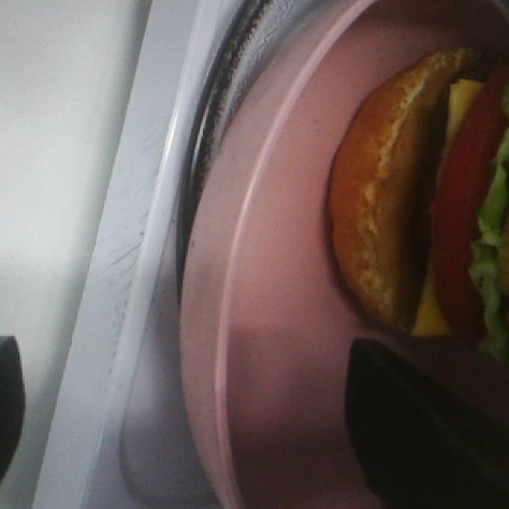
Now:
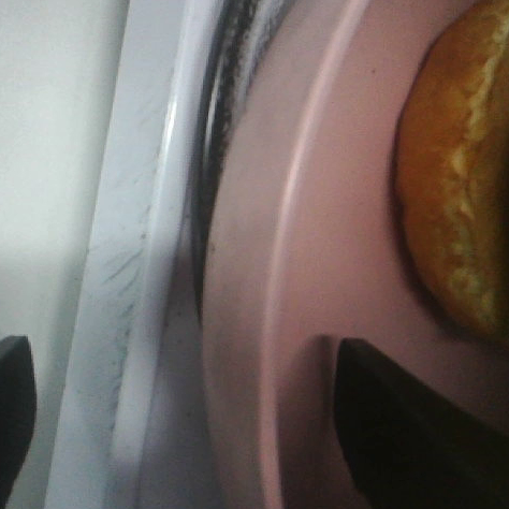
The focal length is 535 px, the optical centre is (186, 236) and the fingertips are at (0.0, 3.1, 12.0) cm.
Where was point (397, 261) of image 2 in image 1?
[327, 264]
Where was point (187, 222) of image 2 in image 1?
[173, 226]
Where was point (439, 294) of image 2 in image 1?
[355, 290]
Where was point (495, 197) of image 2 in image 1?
[394, 220]
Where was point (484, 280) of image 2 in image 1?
[385, 280]
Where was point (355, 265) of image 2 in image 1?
[295, 265]
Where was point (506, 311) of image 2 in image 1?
[401, 305]
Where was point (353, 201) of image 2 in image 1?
[296, 217]
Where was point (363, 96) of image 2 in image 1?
[307, 140]
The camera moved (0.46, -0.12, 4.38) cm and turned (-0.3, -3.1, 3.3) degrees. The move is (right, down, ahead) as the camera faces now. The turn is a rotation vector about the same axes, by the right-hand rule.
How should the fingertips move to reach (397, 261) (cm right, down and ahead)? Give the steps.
Match in image 1: (327, 264)
Lens distortion: small
Corrected for the turn = (327, 264) rotated by (0.3, 3.1, -3.3) degrees = (360, 252)
Shift in x = 360 - 397 = -37 px
Pixels from centre = 360 - 186 = 174 px
Depth = (focal length * move right - pixels from centre * move ahead) / shift = (535 * 0.46 - 174 * 4.38) / (-37) = (246.1 - 762.12) / (-37) = -516.02 / (-37) = 13.9 cm
Right of the camera = (x - centre x) * depth / focal length = (397 - 186) * 13.9 / 535 = 5.5 cm
Down from the camera = (y - centre y) * depth / focal length = (261 - 236) * 13.9 / 535 = 0.6 cm
Offset = (right, down, depth) - fingertips = (5.5, 0.6, 13.9) - (0.0, 3.1, 12.0) = (5.5, -2.5, 1.9) cm
Between the fingers? no
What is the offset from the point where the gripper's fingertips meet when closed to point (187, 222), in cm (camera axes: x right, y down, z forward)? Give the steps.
Match in image 1: (173, 226)
Lens distortion: small, but the shift is too small to rely on once the turn is undone
Depth ≈ 11.7 cm
Right of the camera = (x - centre x) * depth / focal length = (187 - 186) * 11.7 / 535 = 0.0 cm
Down from the camera = (y - centre y) * depth / focal length = (222 - 236) * 11.7 / 535 = -0.3 cm
Offset = (right, down, depth) - fingertips = (0.0, -0.3, 11.7) - (0.0, 3.1, 12.0) = (0.0, -3.4, -0.3) cm
Between the fingers? no
